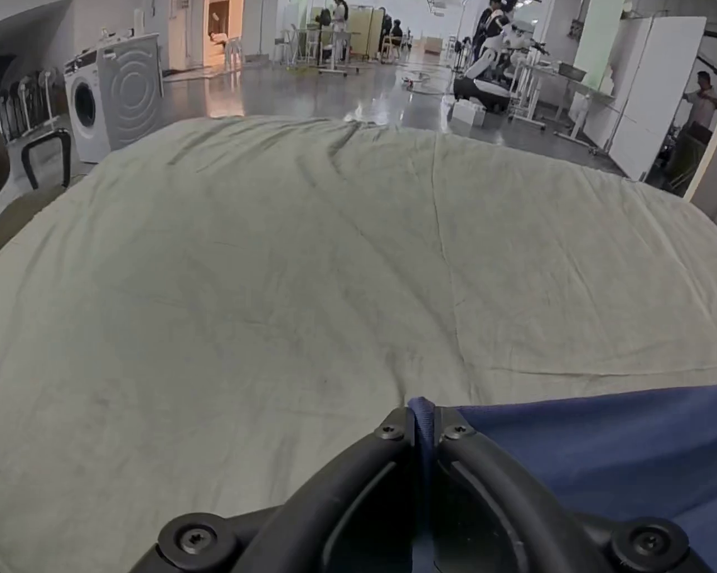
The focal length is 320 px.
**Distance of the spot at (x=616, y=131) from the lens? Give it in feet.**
The depth is 7.5 ft.

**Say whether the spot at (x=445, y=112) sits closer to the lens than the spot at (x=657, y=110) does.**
No.

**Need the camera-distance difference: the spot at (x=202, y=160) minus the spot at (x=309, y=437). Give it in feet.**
Around 1.2 ft, I think.

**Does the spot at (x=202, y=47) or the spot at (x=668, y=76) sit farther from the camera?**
I'd go with the spot at (x=202, y=47).

